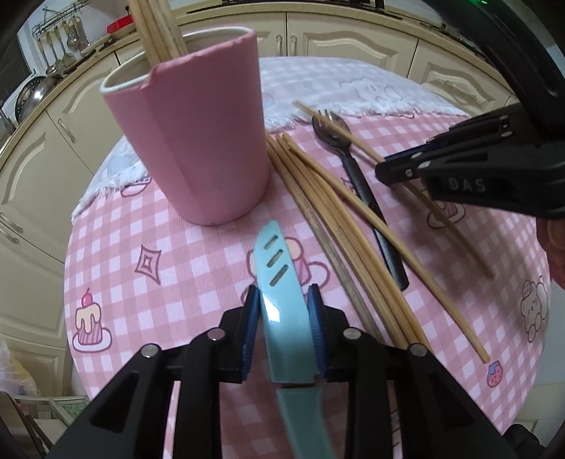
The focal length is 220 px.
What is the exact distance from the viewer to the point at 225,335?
0.075 meters

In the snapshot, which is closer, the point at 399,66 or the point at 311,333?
the point at 311,333

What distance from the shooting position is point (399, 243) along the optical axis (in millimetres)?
130

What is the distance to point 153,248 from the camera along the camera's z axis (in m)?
0.139

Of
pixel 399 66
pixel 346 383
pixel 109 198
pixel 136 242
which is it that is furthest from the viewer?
pixel 399 66

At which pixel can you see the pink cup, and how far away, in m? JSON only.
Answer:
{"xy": [197, 138], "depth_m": 0.084}

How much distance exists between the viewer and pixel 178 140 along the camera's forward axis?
8.2 cm

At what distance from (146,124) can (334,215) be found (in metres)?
0.121

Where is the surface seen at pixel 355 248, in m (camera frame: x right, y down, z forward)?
(0.045, 0.012, 0.134)

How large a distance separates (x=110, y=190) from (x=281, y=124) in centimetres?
17.6

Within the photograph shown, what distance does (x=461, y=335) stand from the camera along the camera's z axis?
0.341ft

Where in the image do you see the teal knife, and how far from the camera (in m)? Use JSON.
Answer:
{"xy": [281, 283], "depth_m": 0.120}

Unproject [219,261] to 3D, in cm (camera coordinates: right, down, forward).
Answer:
(-3.9, 2.0, 13.5)

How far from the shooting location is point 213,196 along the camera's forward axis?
0.120 m

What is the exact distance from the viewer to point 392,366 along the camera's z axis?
0.061m

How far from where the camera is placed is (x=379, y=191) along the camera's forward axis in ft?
0.517

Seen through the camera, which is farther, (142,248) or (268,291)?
(142,248)

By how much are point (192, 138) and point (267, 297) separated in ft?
0.286

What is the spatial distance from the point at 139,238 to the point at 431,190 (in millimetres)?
188
